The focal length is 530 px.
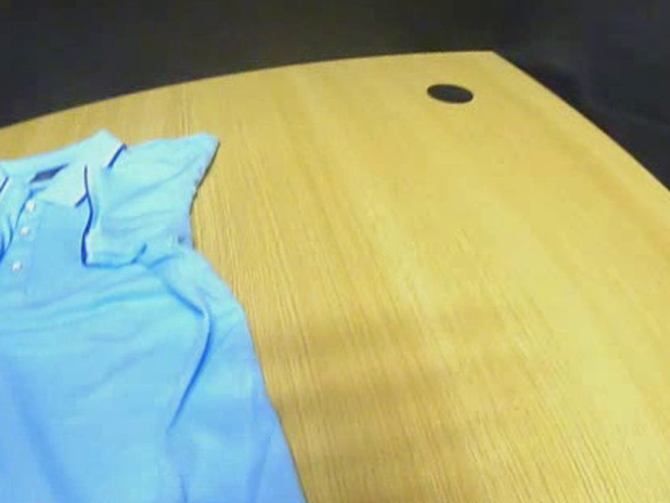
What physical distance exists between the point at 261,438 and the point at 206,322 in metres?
0.091

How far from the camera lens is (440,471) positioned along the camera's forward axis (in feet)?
0.788

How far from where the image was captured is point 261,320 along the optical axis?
318mm

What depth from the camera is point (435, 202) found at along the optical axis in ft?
1.337

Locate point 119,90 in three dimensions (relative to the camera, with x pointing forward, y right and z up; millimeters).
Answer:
(593, -263, 241)

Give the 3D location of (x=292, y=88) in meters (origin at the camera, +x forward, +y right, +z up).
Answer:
(0.585, -0.043, 0.218)

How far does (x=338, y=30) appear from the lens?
1.971ft

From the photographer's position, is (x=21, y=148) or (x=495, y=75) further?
(x=495, y=75)

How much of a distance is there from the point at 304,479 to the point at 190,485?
0.058m

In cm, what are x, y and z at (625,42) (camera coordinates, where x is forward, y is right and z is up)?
(57.8, 40.6, 32.9)

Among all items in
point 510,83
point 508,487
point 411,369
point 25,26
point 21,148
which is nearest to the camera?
point 508,487

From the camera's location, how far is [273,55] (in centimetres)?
61.7

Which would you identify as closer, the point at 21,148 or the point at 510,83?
the point at 21,148

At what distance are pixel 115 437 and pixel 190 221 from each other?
0.204m

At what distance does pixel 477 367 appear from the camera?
289 mm

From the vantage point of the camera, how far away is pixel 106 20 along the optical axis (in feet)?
1.639

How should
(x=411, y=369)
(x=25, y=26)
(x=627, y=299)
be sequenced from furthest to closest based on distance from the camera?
(x=25, y=26) > (x=627, y=299) > (x=411, y=369)

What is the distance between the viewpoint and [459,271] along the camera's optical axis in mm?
348

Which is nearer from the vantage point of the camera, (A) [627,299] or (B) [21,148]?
(A) [627,299]

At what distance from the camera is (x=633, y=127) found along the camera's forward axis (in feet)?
2.146

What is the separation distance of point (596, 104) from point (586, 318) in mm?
504

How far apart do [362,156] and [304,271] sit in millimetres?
164

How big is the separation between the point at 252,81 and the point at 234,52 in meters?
0.050
